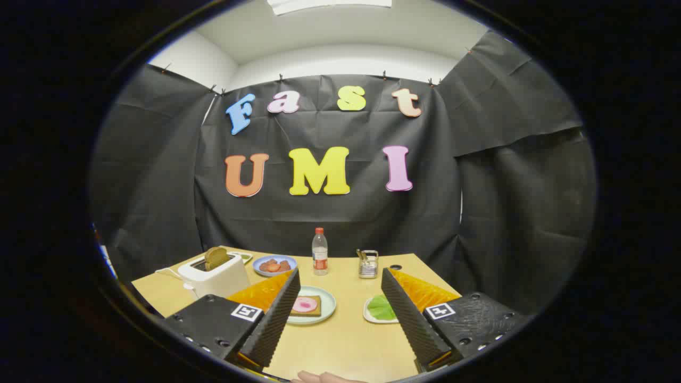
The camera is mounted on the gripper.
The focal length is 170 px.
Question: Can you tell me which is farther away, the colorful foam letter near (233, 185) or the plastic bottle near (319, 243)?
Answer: the colorful foam letter

